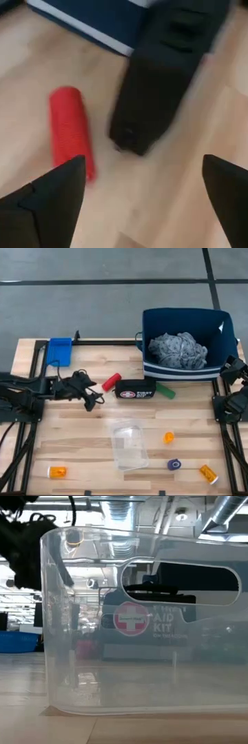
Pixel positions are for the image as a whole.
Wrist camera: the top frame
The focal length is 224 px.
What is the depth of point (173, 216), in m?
0.23
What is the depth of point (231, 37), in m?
0.44
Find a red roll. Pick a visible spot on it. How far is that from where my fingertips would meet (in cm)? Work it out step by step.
Where the fingertips would meet: pixel (148, 165), depth: about 11.0 cm
Red roll: pixel (69, 131), depth: about 22.3 cm
Forward = object depth - fingertip depth = 22.3 - 11.0 = 11.3 cm
Right of the fingertips: about -6.8 cm
Down from the fingertips: about -1.4 cm
Straight-line distance = sqrt(forward^2 + right^2 + down^2) = sqrt(11.3^2 + (-6.8)^2 + (-1.4)^2) = 13.3 cm
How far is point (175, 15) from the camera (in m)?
0.16
